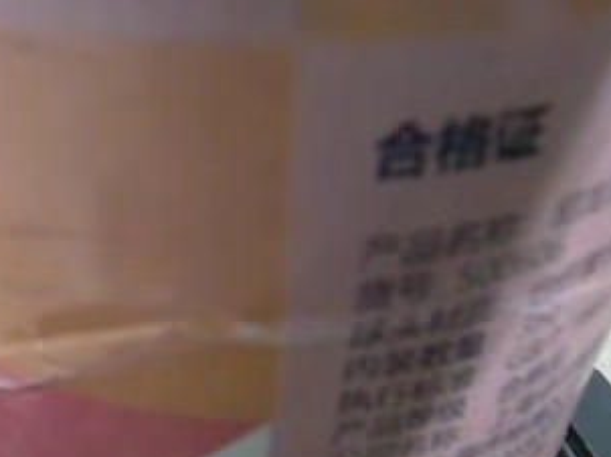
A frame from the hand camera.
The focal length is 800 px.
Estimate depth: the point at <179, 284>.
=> Somewhere near 4.9 centimeters.
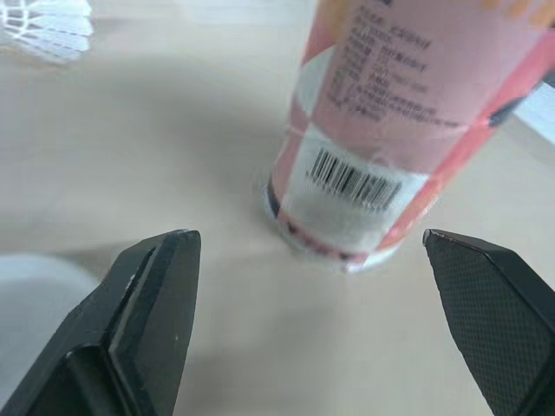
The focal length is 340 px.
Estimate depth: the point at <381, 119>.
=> Somewhere near 8.5 centimeters.
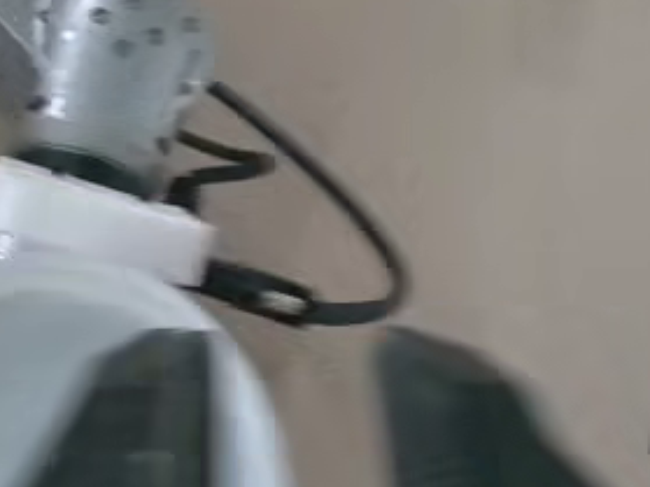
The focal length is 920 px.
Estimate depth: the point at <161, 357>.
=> Somewhere near 8.1 centimeters.
